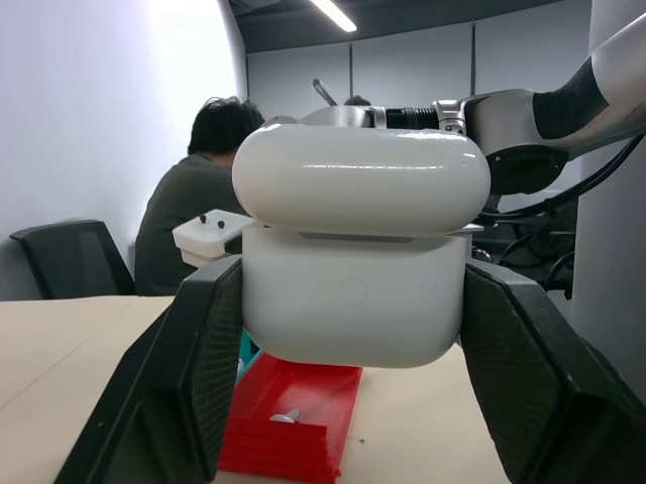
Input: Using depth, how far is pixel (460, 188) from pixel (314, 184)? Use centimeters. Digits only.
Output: 2.8
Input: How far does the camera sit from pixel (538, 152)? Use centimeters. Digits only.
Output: 29.1
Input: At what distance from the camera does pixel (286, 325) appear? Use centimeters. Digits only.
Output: 8.6
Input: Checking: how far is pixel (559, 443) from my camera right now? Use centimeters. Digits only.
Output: 6.1
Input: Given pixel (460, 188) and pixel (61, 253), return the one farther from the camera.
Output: pixel (61, 253)
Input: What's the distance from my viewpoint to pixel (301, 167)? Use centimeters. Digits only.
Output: 7.7
